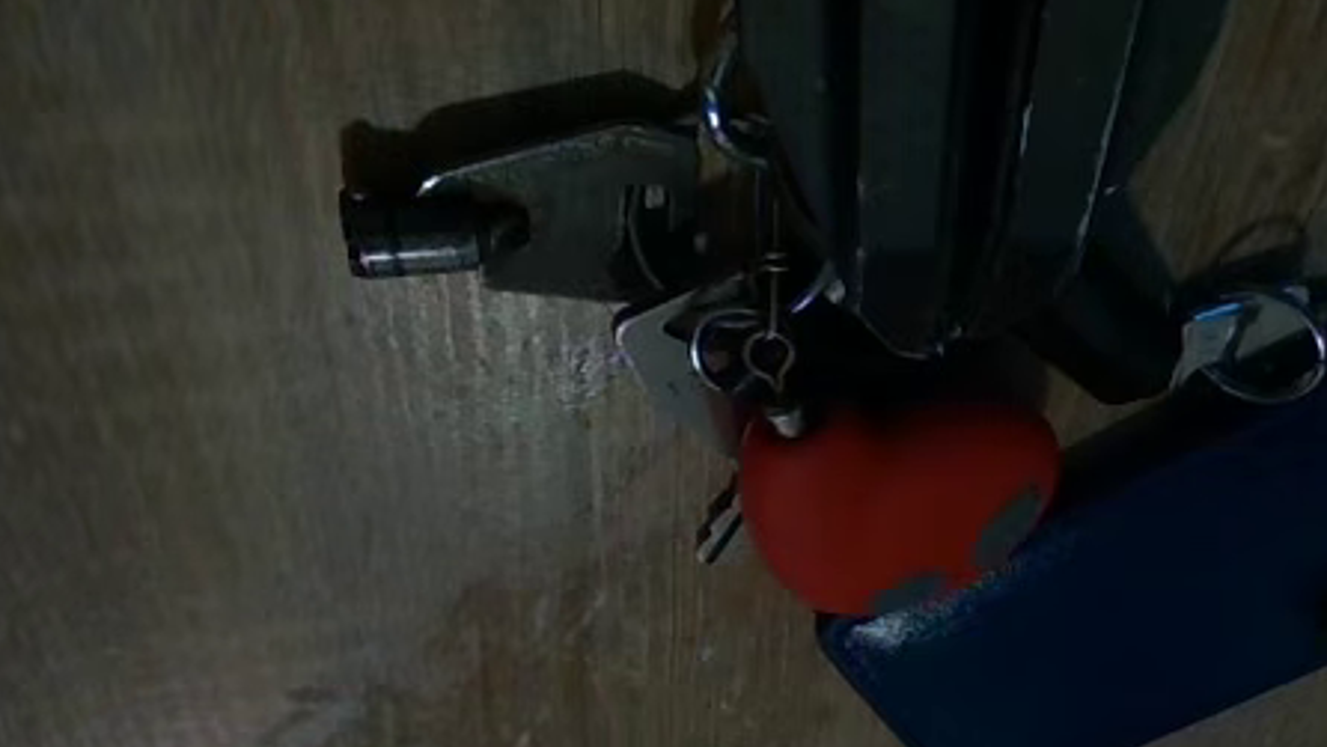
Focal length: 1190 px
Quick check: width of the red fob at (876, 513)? About 4.0 cm.
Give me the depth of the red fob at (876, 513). About 14.5 cm.
